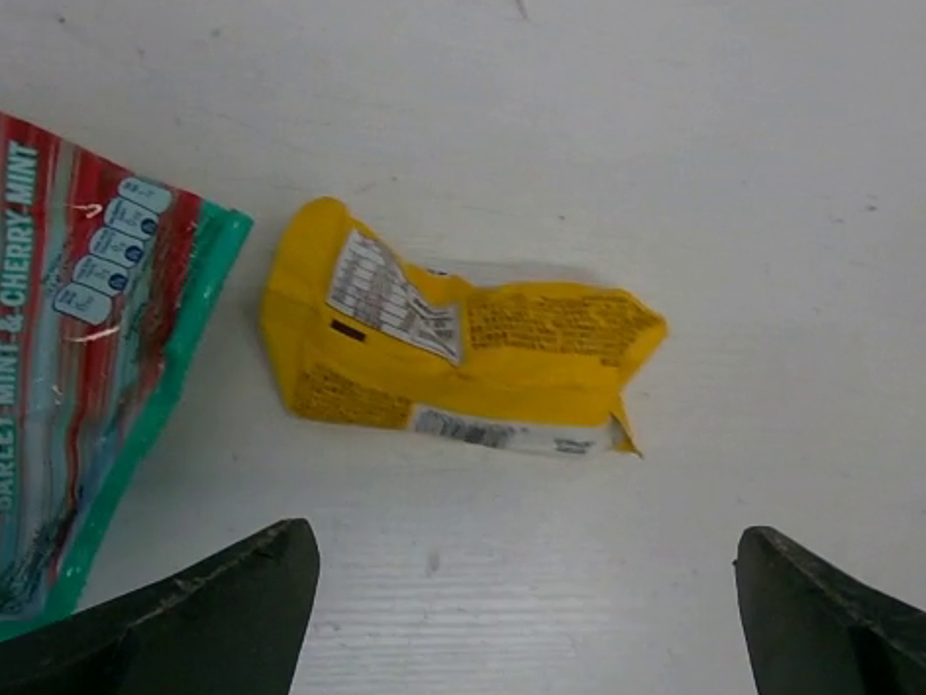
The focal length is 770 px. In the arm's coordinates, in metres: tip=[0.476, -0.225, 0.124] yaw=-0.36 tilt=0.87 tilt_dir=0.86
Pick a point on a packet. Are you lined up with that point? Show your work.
Packet: at (379, 340)
Spot straight below the gripper: (413, 483)
Gap right in the picture ≈ -0.015 m
Gap up in the picture ≈ 0.042 m
Picture right, in the arm's axes = (cos(yaw), sin(yaw)) = (cos(-0.36), sin(-0.36)) = (0.936, -0.352)
Picture up, in the arm's axes = (-sin(yaw), cos(yaw)) = (0.352, 0.936)
Move = gap right · picture right + gap up · picture up = -0.015 · (0.936, -0.352) + 0.042 · (0.352, 0.936) = (0.001, 0.045) m
New position = tip + move = (0.476, -0.225) + (0.001, 0.045) = (0.477, -0.180) m
Length of the move = √(0.001² + 0.045²) = 0.045 m
Lined up (within 0.02 m)? 0.045 ≥ 0.02, so no
